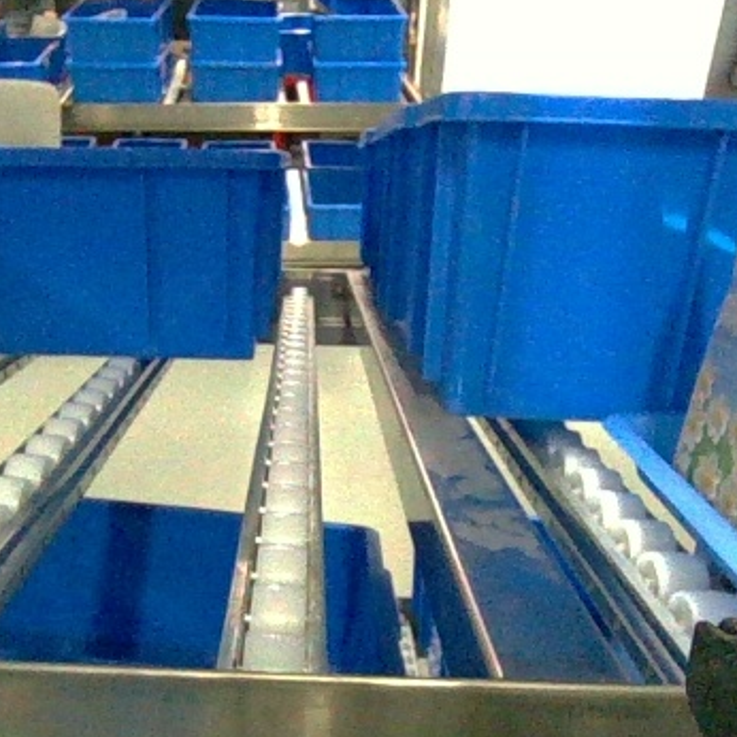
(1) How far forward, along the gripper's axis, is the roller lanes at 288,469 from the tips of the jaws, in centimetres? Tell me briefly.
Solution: 34.1 cm in the pointing direction.
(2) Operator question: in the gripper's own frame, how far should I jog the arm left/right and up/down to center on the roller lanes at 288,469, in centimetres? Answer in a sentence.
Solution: Move the gripper 0.2 cm right and 18.1 cm down.
